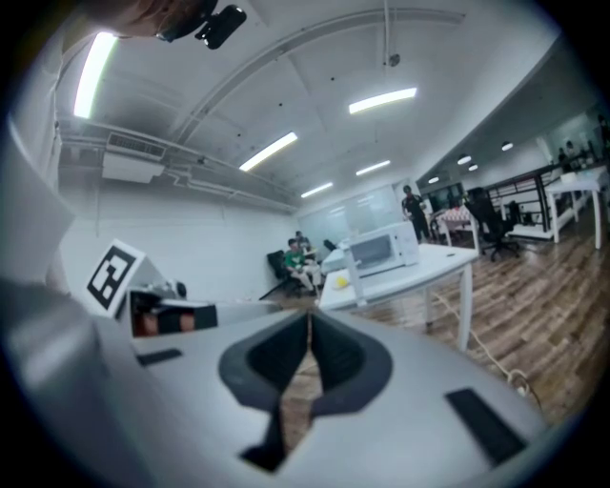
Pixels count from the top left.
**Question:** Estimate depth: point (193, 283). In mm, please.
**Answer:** 2244 mm

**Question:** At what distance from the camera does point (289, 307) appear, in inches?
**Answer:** 105.3 in

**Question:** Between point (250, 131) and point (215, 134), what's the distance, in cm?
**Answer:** 72.3 cm

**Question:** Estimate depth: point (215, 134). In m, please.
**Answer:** 2.235 m

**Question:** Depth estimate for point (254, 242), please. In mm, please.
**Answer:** 4031 mm

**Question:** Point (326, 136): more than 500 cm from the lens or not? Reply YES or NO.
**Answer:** NO

